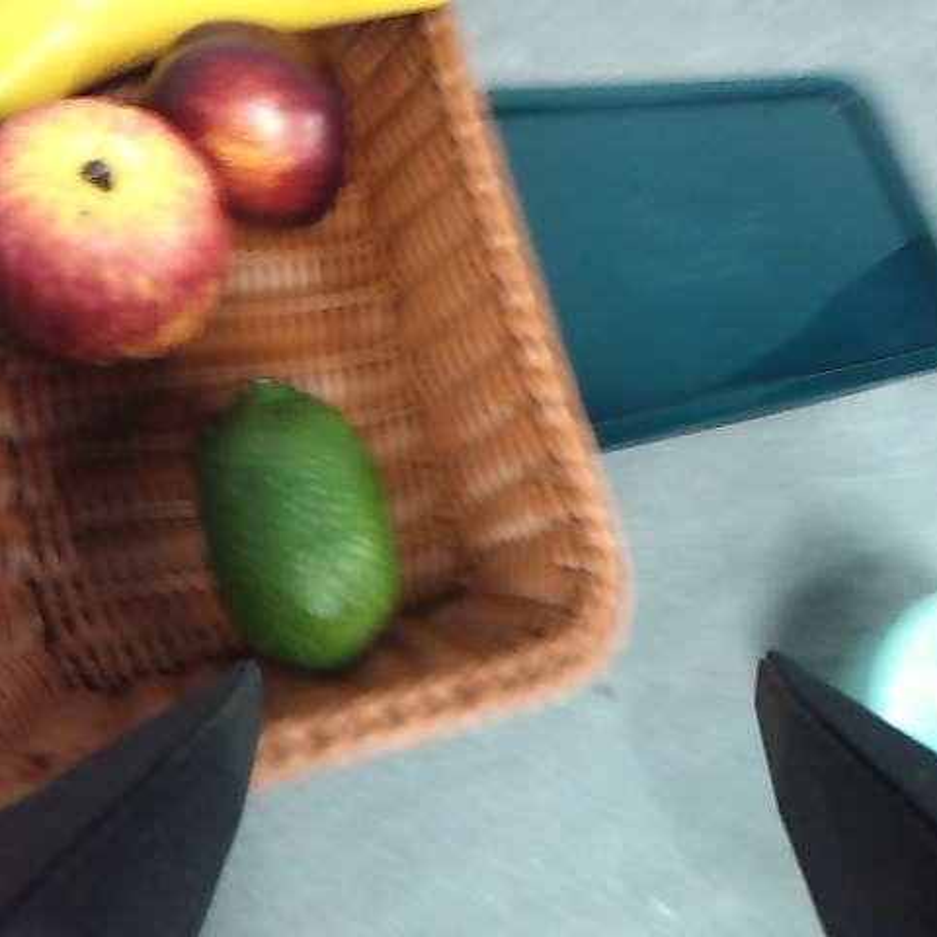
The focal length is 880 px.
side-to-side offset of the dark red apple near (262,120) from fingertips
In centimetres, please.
Left by 7.7 cm
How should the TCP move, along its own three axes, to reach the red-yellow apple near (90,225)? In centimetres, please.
Left by 11.2 cm, up by 4.9 cm and forward by 13.7 cm
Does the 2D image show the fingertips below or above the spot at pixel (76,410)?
Below
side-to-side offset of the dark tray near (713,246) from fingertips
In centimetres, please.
Right by 8.9 cm
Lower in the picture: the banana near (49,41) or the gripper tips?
The gripper tips
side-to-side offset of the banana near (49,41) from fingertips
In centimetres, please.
Left by 14.1 cm
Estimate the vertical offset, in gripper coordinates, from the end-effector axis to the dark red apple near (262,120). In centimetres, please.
Up by 7.6 cm
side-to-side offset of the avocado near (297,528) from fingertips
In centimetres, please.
Left by 5.9 cm
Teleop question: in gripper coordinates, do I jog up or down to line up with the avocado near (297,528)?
Down
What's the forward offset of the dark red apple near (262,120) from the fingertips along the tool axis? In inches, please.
7.3 in
